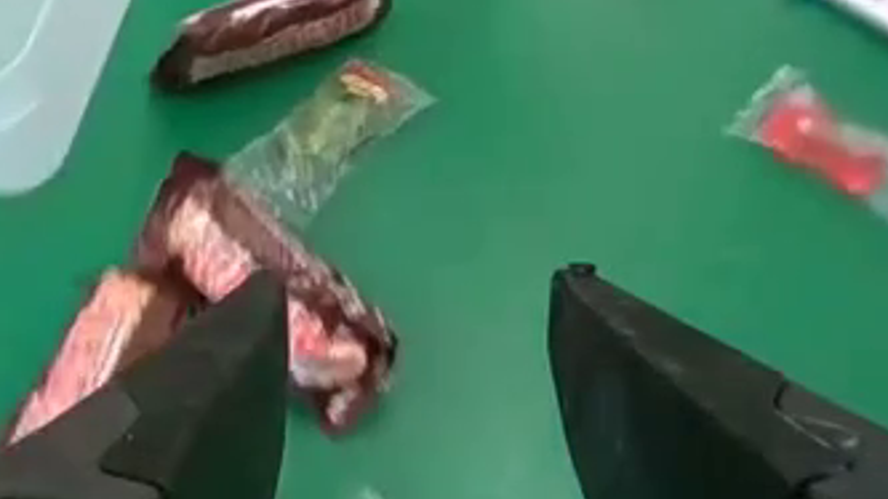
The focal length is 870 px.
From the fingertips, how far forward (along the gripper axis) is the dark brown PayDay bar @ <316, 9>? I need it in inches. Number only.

8.5

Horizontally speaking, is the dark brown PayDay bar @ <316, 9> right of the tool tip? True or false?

False

